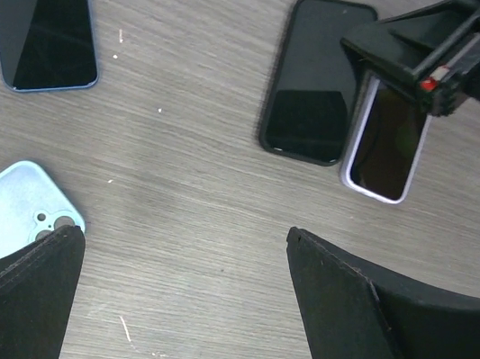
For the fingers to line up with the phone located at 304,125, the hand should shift 4 in to the right.
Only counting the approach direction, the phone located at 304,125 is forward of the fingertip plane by 7 in.
